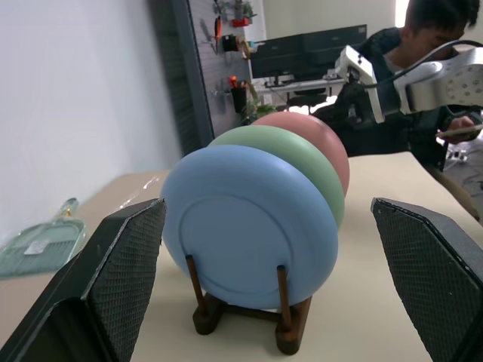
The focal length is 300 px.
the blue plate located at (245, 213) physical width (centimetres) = 17.5
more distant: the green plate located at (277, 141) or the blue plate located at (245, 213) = green plate
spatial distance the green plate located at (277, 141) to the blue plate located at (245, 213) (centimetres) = 8.8
